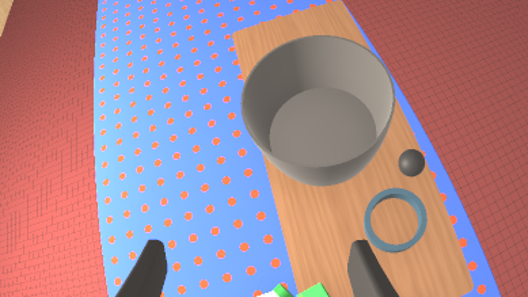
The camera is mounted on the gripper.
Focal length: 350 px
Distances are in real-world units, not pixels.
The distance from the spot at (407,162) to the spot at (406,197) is 5 cm.
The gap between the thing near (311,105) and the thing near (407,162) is 4 cm.
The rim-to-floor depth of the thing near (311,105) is 12 cm.
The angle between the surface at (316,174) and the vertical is 5 degrees.
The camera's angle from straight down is 28 degrees.
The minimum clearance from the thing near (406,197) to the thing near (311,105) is 4 cm.
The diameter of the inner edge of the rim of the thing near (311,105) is 21 cm.
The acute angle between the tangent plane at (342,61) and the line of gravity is 6 degrees.
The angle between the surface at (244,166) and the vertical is 90 degrees.
